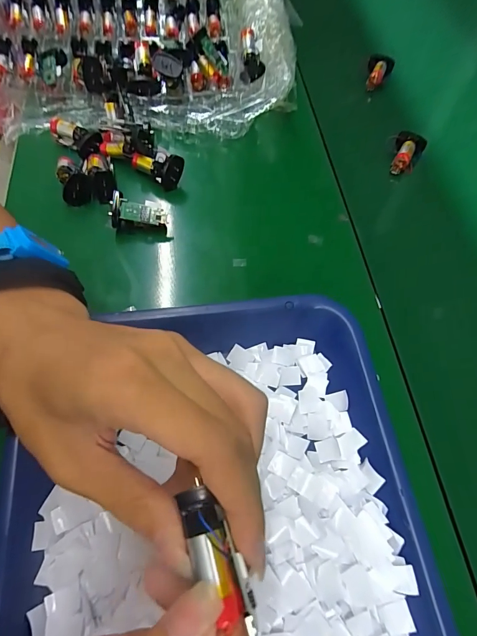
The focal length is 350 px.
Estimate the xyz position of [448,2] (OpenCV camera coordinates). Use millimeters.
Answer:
(362, -541, 630)

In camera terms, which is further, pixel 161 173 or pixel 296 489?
pixel 161 173

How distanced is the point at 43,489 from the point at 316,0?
0.826 m

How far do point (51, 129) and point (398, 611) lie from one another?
20.11 inches

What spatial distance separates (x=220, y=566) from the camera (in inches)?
4.64

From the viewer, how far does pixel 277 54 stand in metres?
0.413

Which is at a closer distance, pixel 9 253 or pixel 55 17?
pixel 9 253

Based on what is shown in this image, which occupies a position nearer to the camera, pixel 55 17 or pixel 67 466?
pixel 67 466

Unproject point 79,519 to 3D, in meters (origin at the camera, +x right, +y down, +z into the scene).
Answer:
(-0.101, 0.128, 0.221)

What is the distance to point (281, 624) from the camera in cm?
18.8

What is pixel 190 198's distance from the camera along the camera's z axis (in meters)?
0.583

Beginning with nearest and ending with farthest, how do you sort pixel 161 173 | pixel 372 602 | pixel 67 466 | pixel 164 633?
pixel 164 633 < pixel 67 466 < pixel 372 602 < pixel 161 173

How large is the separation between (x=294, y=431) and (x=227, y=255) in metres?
0.450

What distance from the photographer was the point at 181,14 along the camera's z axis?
0.484 m

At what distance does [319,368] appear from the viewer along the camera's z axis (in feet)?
0.929

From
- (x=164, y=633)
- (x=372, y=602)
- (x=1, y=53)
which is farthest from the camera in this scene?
(x=1, y=53)

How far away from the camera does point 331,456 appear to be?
0.821 ft

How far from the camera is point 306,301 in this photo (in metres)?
0.281

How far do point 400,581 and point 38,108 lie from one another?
544 mm

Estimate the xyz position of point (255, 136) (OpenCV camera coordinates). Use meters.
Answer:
(0.024, -0.248, 0.498)

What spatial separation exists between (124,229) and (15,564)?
0.274m

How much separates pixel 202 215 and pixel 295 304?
38.3 cm

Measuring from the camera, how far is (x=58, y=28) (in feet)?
1.547
